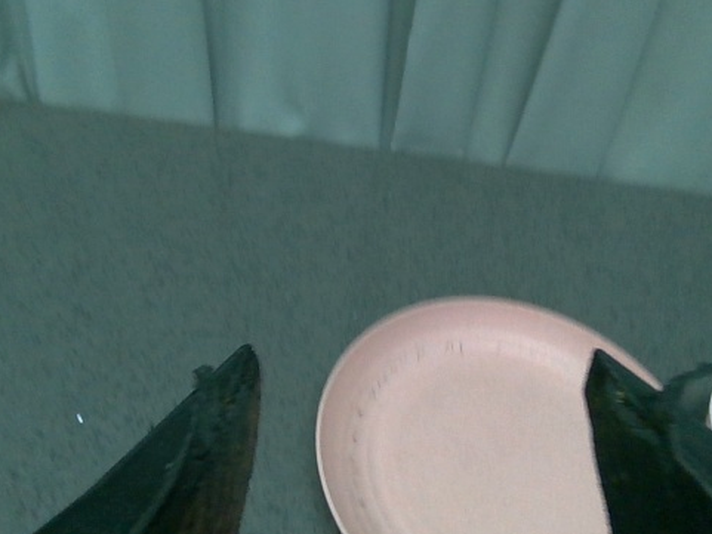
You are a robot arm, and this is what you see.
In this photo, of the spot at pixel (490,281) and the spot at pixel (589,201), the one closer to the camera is the spot at pixel (490,281).
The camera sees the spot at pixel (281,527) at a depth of 32.2 cm.
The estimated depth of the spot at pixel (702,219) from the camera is 60.0 cm.
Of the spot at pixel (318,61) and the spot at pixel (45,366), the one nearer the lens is the spot at pixel (45,366).
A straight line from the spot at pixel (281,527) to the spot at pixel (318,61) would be 44.9 cm long.
